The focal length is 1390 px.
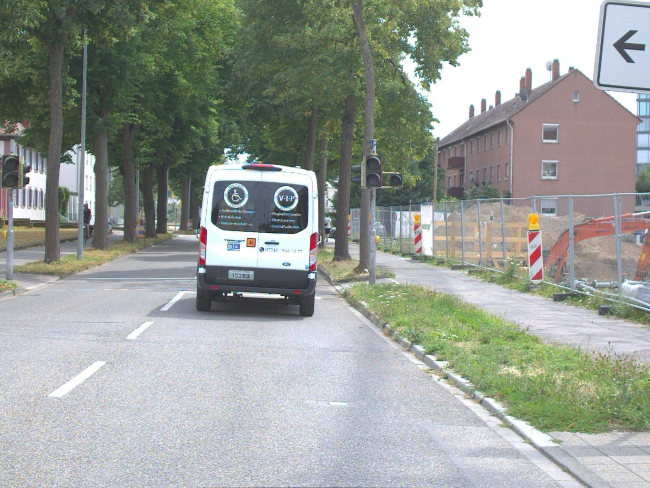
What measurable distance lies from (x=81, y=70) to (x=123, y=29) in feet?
17.9

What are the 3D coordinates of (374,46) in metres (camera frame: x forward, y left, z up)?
(36.15, -1.30, 5.09)

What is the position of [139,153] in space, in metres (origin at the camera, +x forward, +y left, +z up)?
(63.01, 8.40, 4.07)

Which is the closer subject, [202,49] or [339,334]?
[339,334]

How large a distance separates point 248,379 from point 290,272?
8.45 meters

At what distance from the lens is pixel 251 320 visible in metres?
22.9

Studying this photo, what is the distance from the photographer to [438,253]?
48829 millimetres

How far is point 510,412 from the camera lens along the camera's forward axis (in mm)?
11707

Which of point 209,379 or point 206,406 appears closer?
point 206,406

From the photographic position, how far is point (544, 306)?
26.2m

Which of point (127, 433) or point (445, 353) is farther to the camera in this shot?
point (445, 353)

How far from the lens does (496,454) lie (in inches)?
380

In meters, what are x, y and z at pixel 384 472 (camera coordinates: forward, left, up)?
(8.75, -0.37, -1.43)

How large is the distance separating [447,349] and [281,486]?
8.54 metres

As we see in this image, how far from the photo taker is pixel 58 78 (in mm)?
43204

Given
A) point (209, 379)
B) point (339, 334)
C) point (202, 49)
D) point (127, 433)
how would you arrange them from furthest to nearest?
1. point (202, 49)
2. point (339, 334)
3. point (209, 379)
4. point (127, 433)

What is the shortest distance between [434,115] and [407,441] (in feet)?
116

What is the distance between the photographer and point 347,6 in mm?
38124

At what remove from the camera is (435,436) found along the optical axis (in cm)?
1044

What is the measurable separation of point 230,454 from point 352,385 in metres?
4.75

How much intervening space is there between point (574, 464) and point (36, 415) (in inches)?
161

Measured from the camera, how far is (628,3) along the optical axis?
11.2m

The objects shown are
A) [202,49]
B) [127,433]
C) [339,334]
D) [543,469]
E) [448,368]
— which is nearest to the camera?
[543,469]
